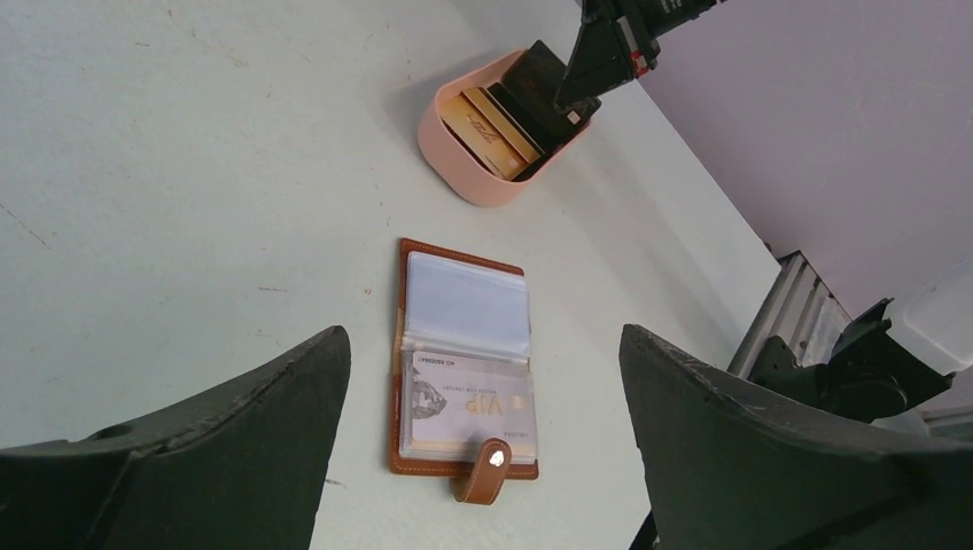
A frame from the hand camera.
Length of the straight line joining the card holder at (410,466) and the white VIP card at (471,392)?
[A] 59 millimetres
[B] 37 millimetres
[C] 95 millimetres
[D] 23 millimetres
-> [A] 59 millimetres
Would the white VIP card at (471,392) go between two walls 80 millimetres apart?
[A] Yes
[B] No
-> [A] Yes
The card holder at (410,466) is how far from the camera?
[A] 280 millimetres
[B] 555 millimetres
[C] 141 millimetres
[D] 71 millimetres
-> [A] 280 millimetres
